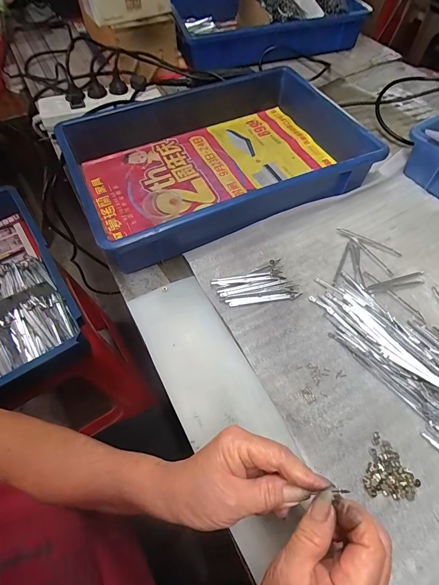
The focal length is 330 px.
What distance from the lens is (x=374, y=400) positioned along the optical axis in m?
0.349

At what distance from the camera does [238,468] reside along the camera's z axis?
23.0 cm

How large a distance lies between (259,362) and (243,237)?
0.598 feet

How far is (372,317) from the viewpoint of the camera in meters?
0.391

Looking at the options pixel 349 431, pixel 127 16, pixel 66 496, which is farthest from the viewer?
pixel 127 16

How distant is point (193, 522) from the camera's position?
22.1 cm

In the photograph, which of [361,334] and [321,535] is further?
[361,334]

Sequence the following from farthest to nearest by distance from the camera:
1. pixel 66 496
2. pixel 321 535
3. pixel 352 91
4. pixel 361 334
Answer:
pixel 352 91 → pixel 361 334 → pixel 66 496 → pixel 321 535

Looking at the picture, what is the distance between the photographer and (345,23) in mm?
693

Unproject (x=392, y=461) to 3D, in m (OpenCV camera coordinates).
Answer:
(0.168, 0.164, 0.314)

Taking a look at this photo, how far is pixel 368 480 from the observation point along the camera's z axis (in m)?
0.306

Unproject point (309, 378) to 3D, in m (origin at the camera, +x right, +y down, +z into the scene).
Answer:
(0.100, 0.096, 0.363)

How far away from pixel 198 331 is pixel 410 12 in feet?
6.064

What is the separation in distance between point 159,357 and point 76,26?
2.655ft

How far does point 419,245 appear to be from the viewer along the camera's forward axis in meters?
0.461

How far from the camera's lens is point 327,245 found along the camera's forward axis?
467 millimetres

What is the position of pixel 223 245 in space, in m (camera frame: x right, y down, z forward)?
(0.006, -0.064, 0.448)

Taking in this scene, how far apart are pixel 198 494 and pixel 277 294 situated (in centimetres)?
25.5

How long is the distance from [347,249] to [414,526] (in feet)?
1.051

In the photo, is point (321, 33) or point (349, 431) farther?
point (321, 33)

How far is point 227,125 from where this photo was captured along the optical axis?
23.99 inches

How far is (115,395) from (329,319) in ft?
1.550

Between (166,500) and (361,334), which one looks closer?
(166,500)
